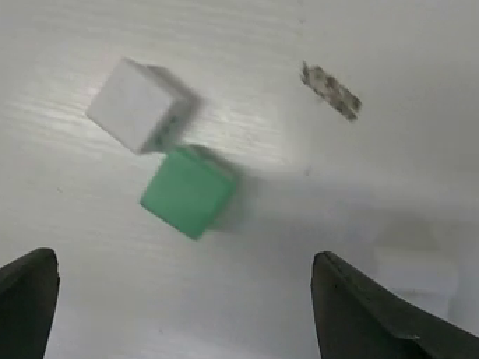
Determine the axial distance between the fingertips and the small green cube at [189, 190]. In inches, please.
2.5 in
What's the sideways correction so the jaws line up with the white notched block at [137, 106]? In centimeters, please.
2.2 cm to the left
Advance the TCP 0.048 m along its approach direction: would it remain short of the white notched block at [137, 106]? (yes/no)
yes
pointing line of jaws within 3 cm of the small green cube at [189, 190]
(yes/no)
no
